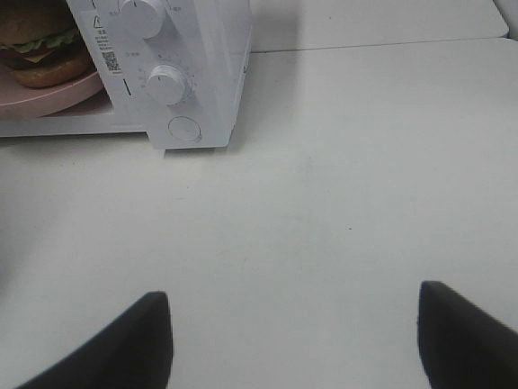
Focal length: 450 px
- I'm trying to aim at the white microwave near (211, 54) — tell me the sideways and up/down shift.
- To face the white microwave near (211, 54) head-on, the hand should translate 0.073 metres to the left and 0.052 metres up.
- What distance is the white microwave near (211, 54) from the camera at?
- The z-distance from the camera to the white microwave near (211, 54) is 0.453 metres.
